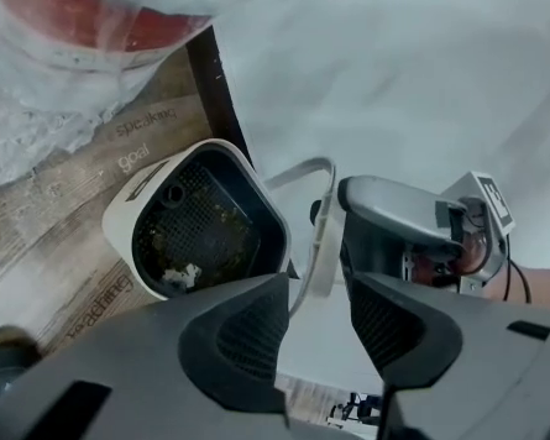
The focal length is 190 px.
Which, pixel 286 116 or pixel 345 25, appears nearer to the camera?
pixel 345 25

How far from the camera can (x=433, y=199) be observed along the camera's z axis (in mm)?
110

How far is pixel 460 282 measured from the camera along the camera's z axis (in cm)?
10.9

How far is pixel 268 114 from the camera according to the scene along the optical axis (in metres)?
0.33

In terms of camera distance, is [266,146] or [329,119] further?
[266,146]

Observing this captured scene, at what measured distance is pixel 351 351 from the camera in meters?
0.44

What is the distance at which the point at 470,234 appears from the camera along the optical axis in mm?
107

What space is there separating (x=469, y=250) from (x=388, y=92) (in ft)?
0.83

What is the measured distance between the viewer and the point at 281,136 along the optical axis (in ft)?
1.14

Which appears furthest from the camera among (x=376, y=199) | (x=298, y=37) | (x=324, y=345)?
(x=324, y=345)

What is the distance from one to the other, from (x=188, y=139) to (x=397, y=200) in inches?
16.15

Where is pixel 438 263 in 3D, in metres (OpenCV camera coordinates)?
(0.150, 0.049, 0.136)

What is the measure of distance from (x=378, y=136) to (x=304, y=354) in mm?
579

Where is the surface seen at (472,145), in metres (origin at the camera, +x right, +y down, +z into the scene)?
(0.322, -0.112, 0.184)

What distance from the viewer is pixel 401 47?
159 millimetres

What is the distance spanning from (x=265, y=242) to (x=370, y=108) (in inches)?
12.32

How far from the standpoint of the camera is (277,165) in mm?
393

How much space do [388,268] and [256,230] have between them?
0.886ft

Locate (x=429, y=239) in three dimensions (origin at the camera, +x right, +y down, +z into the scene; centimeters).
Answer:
(11.4, 1.9, 11.2)

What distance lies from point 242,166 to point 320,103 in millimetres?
175

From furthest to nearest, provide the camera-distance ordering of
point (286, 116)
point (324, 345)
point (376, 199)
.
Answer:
1. point (324, 345)
2. point (286, 116)
3. point (376, 199)

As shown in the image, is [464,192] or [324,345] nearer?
[464,192]

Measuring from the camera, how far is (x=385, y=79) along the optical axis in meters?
0.20
